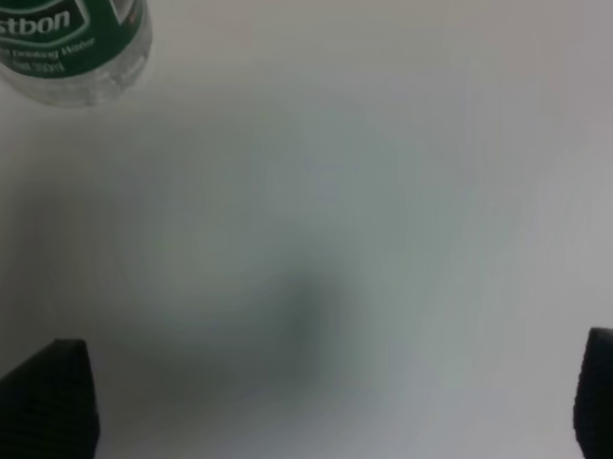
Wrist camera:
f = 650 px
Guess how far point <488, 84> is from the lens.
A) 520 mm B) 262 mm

B

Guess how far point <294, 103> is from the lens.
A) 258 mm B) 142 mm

A

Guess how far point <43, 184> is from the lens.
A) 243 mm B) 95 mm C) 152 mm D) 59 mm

A

